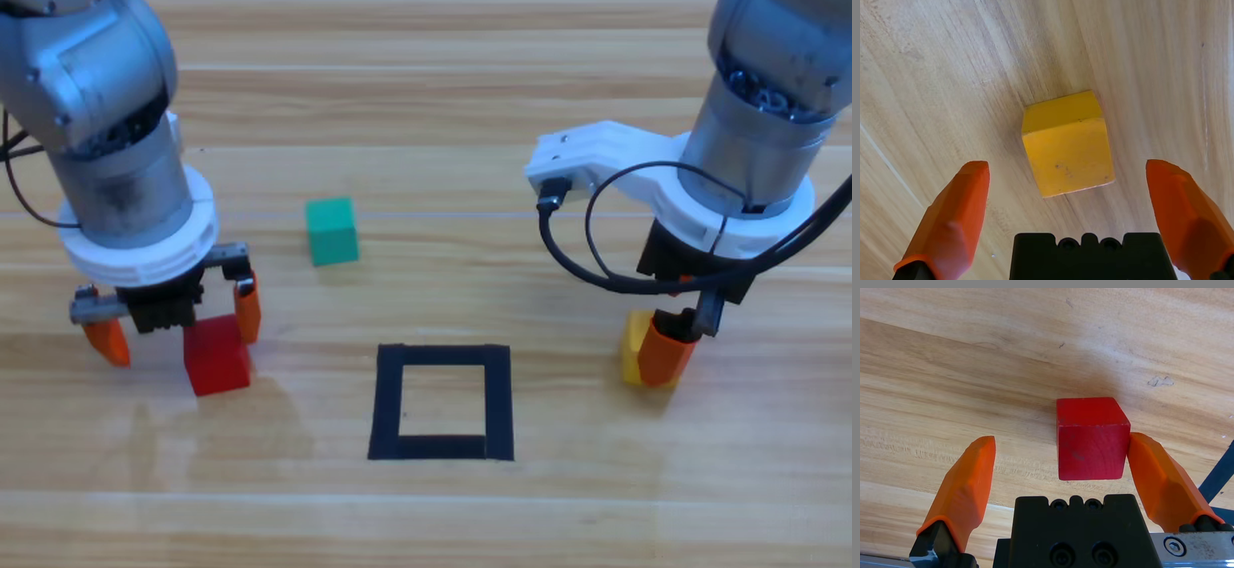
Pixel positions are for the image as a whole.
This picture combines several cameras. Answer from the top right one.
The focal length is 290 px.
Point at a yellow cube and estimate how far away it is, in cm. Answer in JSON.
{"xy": [1066, 144], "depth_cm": 14.0}
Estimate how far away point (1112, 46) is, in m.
0.156
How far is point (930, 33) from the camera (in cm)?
14.9
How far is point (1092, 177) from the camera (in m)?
0.150
